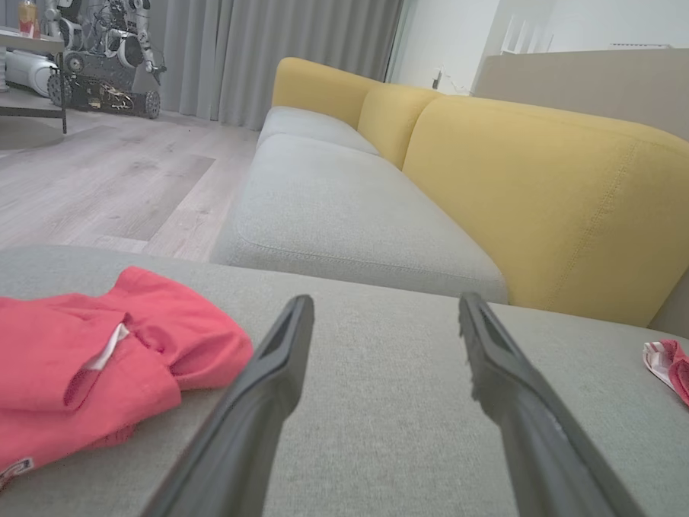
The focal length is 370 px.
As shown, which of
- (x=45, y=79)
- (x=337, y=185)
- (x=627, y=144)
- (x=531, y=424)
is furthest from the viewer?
(x=45, y=79)

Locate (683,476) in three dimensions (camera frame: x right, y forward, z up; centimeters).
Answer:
(28.0, 26.4, -18.1)

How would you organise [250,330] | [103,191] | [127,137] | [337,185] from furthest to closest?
[127,137], [103,191], [337,185], [250,330]

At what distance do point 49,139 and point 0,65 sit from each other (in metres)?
1.257

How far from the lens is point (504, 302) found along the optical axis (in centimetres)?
73.2

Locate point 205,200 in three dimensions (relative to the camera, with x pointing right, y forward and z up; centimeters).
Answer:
(-58.6, 166.5, 24.6)

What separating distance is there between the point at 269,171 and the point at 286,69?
204.1 centimetres

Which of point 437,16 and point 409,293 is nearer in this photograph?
point 409,293

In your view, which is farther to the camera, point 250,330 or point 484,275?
point 484,275

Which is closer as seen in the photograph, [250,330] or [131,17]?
[250,330]

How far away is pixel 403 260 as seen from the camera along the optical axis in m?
0.664

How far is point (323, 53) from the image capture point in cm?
334.2

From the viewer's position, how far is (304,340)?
9.5cm

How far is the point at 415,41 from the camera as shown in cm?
271.1

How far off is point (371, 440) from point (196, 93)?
368.5 cm

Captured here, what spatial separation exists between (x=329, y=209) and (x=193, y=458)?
694 mm

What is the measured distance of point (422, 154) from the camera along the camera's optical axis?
142.6 cm

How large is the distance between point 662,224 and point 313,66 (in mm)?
2589

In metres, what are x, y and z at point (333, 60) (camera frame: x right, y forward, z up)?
(-0.094, 3.365, 1.751)

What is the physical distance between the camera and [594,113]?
3.336 feet

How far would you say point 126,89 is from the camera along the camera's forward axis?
111.27 inches

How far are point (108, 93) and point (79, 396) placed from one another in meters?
3.169

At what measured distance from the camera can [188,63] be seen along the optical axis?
3247 mm
